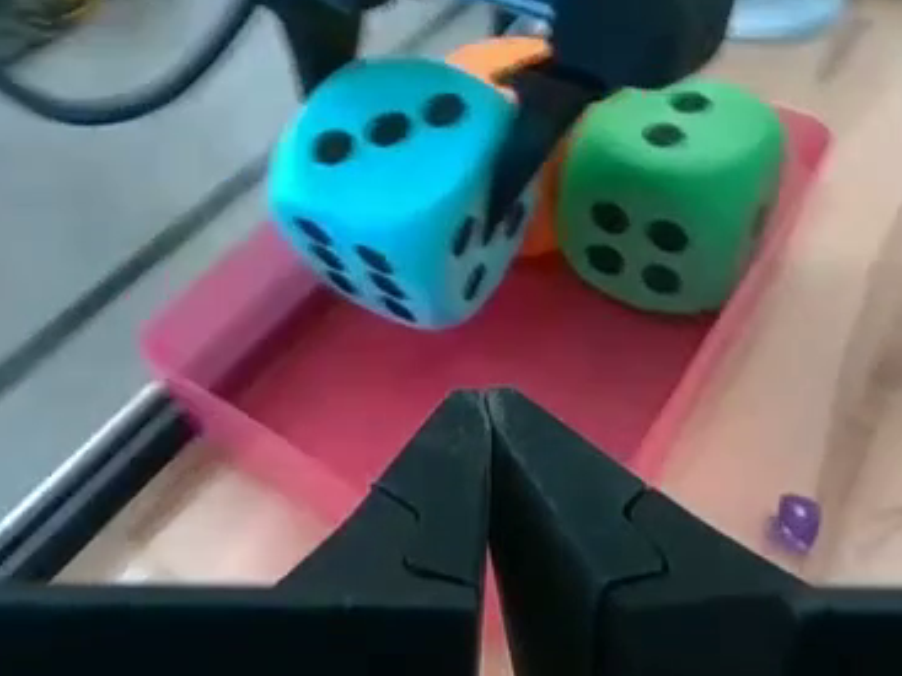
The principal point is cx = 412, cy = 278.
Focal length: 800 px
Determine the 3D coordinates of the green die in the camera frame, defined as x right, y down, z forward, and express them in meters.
(0.106, -0.052, 0.320)
